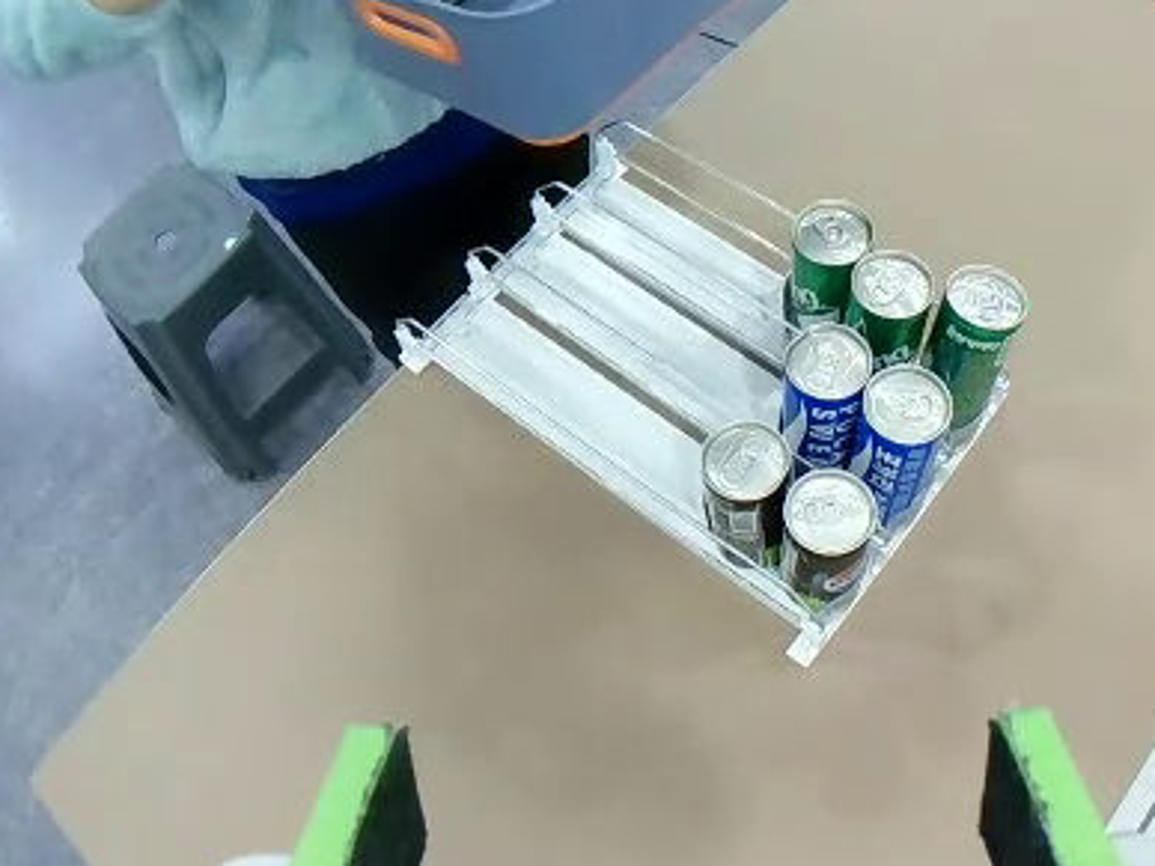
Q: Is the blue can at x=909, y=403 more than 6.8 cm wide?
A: Nope
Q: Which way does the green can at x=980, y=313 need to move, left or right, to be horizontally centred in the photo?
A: Left
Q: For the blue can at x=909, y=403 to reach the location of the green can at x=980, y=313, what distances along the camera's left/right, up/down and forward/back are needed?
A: 4.8 cm right, 5.3 cm up, 2.2 cm forward
